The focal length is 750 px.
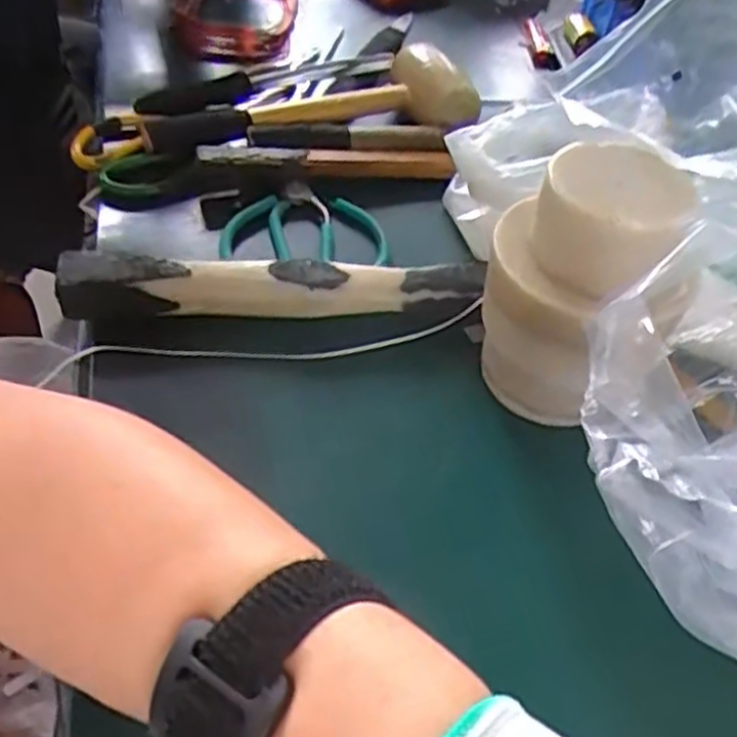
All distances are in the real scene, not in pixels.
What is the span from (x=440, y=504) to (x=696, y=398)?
171mm

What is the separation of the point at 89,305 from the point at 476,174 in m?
0.279

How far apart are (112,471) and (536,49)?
2.346 ft

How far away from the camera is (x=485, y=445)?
0.481m

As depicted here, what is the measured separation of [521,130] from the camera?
573 millimetres

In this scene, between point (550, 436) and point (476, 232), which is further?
point (476, 232)

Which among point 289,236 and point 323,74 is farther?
point 323,74

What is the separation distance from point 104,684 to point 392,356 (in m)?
0.312

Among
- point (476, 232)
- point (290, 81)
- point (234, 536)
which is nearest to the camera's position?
point (234, 536)

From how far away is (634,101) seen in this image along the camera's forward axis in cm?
57.3

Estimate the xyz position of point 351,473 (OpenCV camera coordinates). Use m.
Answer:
(-0.011, 0.067, 0.478)

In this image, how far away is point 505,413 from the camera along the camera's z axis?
48.6 centimetres

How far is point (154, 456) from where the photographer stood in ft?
0.752

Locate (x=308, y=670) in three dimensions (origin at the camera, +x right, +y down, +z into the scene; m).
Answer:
(-0.014, 0.068, 0.170)

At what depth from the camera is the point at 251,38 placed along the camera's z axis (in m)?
0.728

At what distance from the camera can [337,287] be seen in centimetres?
49.1

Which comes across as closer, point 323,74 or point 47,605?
point 47,605

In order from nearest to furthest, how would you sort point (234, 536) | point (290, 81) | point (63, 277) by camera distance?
point (234, 536), point (63, 277), point (290, 81)

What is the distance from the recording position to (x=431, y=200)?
611mm

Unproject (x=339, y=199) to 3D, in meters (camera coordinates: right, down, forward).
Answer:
(-0.022, -0.130, 0.575)

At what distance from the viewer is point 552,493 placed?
1.546 feet

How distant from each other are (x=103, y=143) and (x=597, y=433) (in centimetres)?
46.8

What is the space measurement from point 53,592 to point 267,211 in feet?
1.301
